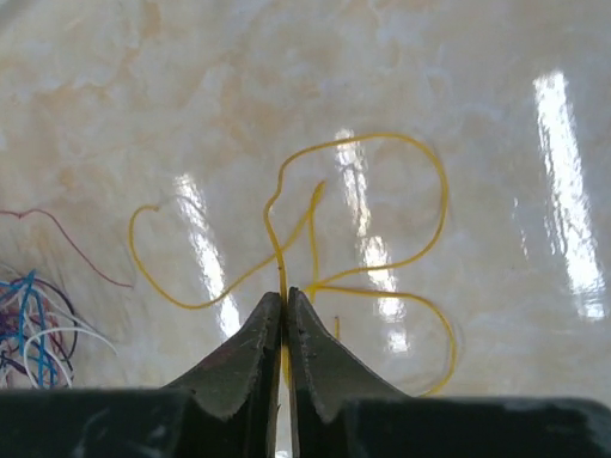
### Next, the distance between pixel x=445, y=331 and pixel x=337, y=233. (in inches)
Looks like 3.0 in.

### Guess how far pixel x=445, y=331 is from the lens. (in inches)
Around 9.8 in.

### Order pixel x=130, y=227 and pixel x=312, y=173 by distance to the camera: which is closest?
It's pixel x=312, y=173.

